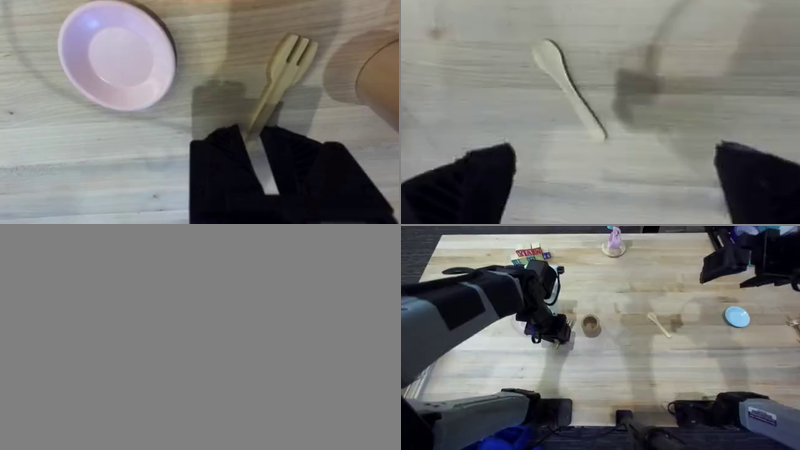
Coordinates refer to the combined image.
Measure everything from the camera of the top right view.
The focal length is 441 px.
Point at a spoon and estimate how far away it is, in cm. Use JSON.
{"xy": [569, 89], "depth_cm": 41.5}
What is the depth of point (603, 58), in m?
0.408
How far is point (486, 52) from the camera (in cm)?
42.5
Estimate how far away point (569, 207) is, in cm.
44.7
